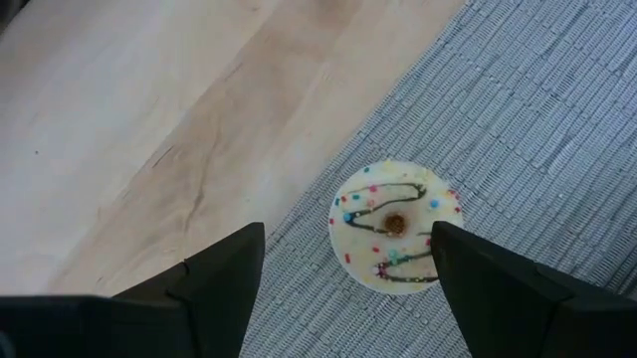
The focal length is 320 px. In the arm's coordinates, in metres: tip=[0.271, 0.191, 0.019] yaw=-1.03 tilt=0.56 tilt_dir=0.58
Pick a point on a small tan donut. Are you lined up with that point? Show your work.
Small tan donut: at (396, 226)
Spot straight below the gripper: (350, 239)
Gap right in the picture ≈ 0.017 m
Gap up in the picture ≈ 0.005 m
Picture right, in the arm's axes = (cos(yaw), sin(yaw)) = (cos(-1.03), sin(-1.03)) = (0.515, -0.857)
Picture up, in the arm's axes = (-sin(yaw), cos(yaw)) = (0.857, 0.515)
Move = gap right × picture right + gap up × picture up = 0.017 × (0.515, -0.857) + 0.005 × (0.857, 0.515) = (0.013, -0.012) m
Goal = tip + move = (0.271, 0.191) + (0.013, -0.012) = (0.284, 0.179) m
Length of the move = √(0.013² + (-0.012)²) = 0.018 m
Lined up (within 0.02 m)? 0.018 < 0.02, so yes
